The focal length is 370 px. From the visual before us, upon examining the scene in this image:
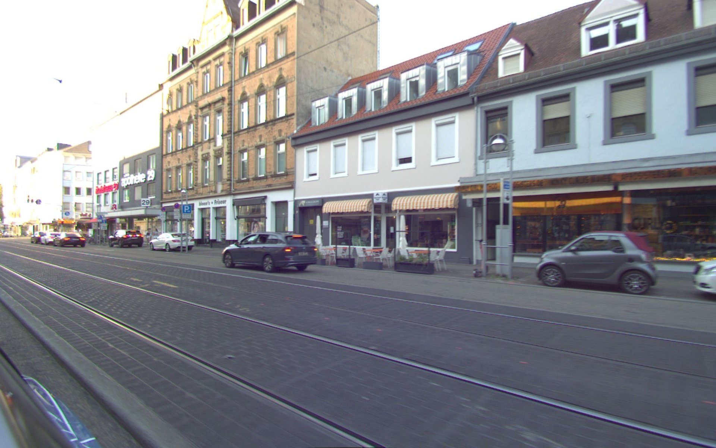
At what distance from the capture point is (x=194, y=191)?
33.3 m

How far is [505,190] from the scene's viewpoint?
13.9m

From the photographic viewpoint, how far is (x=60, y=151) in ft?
257

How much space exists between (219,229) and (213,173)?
464 centimetres

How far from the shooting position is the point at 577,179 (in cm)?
1221

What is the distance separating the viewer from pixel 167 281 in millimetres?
10547

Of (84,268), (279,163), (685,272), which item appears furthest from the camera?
(279,163)

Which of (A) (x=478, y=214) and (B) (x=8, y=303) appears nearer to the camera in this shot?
(B) (x=8, y=303)

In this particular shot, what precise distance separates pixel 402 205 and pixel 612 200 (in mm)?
8489

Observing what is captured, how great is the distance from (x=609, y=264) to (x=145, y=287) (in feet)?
38.4

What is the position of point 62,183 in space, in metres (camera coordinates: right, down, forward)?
(-57.48, -7.51, 73.61)

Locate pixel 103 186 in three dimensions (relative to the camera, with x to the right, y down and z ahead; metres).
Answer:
(-34.89, -4.97, 52.03)

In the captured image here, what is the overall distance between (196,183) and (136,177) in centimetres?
1455

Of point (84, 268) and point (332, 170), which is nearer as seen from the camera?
point (84, 268)

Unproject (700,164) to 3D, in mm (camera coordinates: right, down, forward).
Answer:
(9643, -1561, 10324)

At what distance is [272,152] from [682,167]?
2182cm

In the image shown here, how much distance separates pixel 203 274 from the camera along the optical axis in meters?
12.1

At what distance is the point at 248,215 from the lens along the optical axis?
3315 cm

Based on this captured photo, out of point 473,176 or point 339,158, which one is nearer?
point 473,176

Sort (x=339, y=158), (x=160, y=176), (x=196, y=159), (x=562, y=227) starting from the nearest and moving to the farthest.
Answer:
(x=562, y=227), (x=339, y=158), (x=196, y=159), (x=160, y=176)

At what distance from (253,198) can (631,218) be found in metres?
22.5

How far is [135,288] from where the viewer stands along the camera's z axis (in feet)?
30.7

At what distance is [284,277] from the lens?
12.4m
